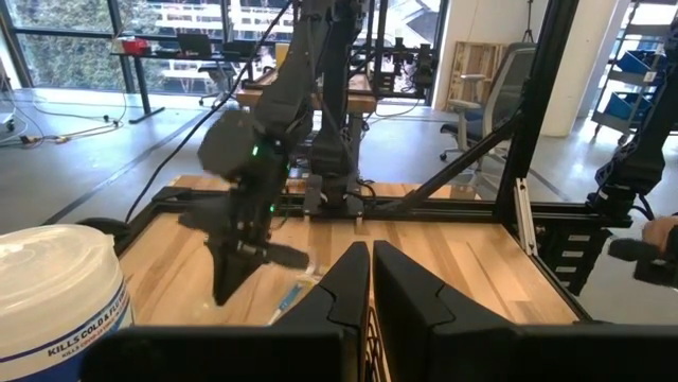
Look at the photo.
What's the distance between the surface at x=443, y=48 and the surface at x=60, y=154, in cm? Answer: approx. 400.7 cm
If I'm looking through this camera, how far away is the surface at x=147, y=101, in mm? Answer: approx. 3978 mm
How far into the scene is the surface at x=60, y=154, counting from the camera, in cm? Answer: approx. 293.3 cm
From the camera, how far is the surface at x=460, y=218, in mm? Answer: approx. 721 mm
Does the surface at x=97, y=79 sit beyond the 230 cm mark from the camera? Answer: yes
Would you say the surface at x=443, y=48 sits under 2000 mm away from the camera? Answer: no
